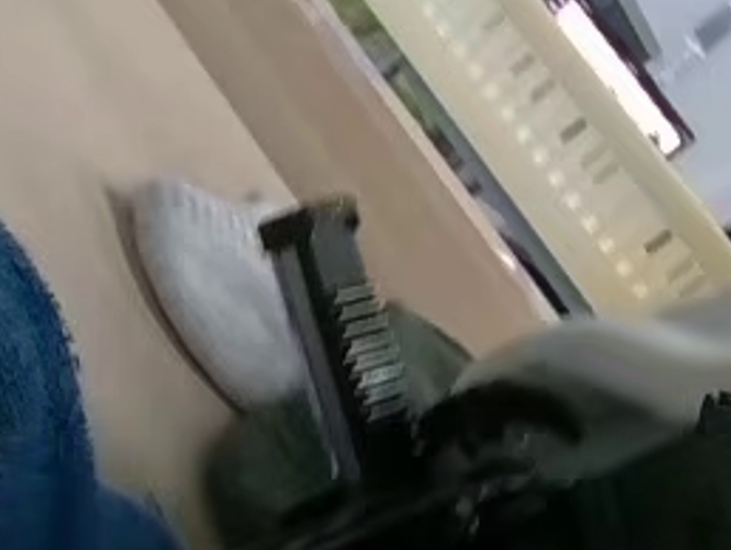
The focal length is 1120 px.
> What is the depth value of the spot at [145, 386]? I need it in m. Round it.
Close to 0.21 metres.
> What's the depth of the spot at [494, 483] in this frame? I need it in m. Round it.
The depth is 0.14 metres.
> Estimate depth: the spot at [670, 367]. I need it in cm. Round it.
The spot at [670, 367] sits about 15 centimetres away.
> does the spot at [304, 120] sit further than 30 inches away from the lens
No.
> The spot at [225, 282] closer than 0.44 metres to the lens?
Yes.
